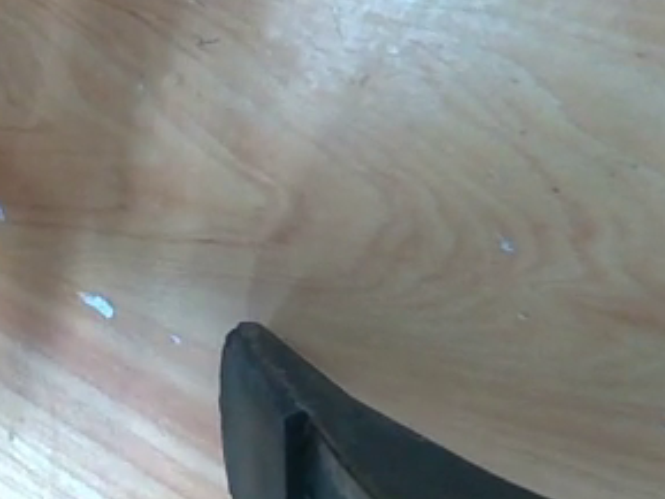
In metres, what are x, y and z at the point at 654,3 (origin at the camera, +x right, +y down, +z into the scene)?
(0.034, -0.027, 0.119)

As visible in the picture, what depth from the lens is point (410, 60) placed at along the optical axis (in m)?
0.132

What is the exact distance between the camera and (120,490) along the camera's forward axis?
0.584 feet

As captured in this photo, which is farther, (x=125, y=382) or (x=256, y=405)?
(x=125, y=382)

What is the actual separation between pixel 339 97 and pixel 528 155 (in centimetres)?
2.5

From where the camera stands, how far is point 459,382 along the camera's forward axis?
143 millimetres

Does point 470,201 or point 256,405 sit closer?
point 256,405

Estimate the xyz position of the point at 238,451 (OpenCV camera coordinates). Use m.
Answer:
(-0.012, 0.026, 0.128)

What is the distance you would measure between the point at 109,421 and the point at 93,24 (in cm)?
7.1

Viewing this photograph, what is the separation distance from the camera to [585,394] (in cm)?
13.6

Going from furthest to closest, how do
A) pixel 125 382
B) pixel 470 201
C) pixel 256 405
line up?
pixel 125 382, pixel 470 201, pixel 256 405

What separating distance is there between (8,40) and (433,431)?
0.091 metres

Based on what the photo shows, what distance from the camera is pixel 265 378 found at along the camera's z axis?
113 millimetres

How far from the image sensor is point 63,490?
185 mm

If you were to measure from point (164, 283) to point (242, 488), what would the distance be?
0.045 metres

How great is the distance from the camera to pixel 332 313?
0.487 ft

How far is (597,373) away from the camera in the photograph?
0.135m

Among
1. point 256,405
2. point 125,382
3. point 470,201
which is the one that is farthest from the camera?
point 125,382

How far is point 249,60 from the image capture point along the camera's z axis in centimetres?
14.1

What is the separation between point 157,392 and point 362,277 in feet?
0.149

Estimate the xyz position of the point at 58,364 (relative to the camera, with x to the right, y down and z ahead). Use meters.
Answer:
(-0.050, 0.021, 0.176)

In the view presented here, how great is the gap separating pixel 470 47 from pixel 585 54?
13 mm

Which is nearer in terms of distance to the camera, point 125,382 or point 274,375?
point 274,375
